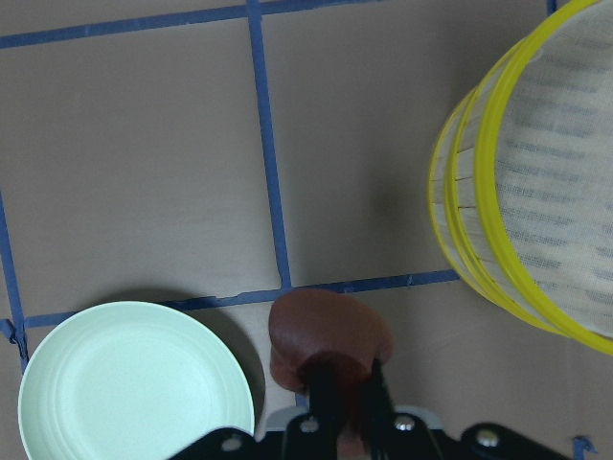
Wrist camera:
From this vantage point, how far off is the dark reddish-brown bun near [326, 335]? A rough figure will do. Answer in a sentence.

In camera coordinates, the dark reddish-brown bun near [326, 335] has a depth of 167mm.

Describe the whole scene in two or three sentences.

A gripper reaches in from the bottom edge toward a soft-looking, reddish-brown object on a grey surface marked with a grid of blue lines. A pale round plate sits at the lower left. A round container with yellow rims and whitish mesh-like sides is at the upper right.

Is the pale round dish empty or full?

Empty

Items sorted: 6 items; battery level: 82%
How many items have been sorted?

6 items have been sorted.

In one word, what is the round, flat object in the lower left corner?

Plate

